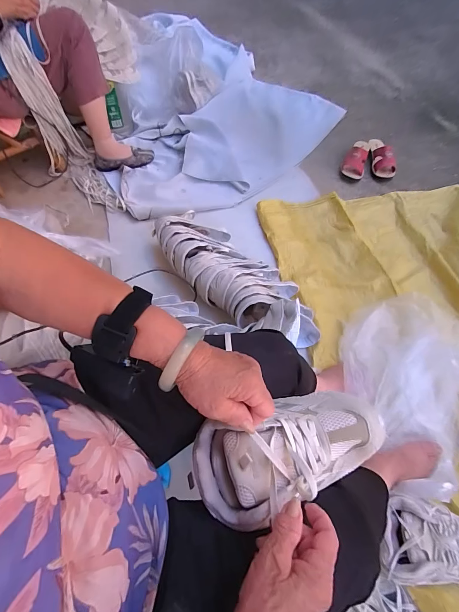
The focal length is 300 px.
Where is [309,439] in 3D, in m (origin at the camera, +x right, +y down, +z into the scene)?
(0.092, 0.153, 0.357)

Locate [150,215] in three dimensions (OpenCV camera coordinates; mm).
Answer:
(-276, -317, 1037)

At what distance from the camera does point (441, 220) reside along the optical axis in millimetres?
1053

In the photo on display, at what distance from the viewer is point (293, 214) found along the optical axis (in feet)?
3.496

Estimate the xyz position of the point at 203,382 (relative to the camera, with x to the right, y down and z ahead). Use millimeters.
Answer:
(-23, 65, 264)

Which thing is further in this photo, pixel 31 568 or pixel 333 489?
pixel 333 489

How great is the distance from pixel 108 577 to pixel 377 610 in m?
0.614

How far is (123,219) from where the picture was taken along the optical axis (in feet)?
3.436

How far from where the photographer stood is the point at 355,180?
1174 millimetres

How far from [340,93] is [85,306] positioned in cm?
178.4

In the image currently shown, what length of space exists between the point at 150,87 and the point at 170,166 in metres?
0.438

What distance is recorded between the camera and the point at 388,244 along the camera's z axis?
3.388ft

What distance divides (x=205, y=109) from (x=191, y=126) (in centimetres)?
16.7

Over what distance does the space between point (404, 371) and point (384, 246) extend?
0.477 metres

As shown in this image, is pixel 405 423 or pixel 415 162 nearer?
pixel 405 423

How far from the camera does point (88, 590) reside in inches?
8.74

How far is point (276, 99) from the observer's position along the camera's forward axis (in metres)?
1.400

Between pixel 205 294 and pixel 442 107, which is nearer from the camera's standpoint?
pixel 205 294

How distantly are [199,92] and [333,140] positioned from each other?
1.989ft

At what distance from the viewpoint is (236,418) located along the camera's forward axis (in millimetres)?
284

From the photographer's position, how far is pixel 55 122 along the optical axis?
1.013 meters

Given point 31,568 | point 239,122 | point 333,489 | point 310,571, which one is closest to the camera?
point 31,568

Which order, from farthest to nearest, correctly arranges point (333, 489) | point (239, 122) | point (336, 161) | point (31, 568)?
1. point (239, 122)
2. point (336, 161)
3. point (333, 489)
4. point (31, 568)
